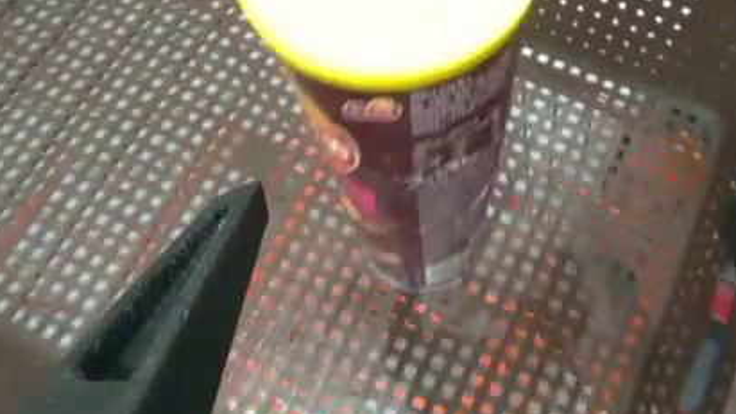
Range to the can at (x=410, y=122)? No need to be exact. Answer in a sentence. The z-distance from the camera to the can at (x=410, y=122) is 6 inches.
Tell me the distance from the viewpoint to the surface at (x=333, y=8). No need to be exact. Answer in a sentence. The surface at (x=333, y=8) has a depth from the camera of 5 inches.
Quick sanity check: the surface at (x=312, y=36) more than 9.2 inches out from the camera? no
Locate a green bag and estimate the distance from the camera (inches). No green bag in view, so I can't say.
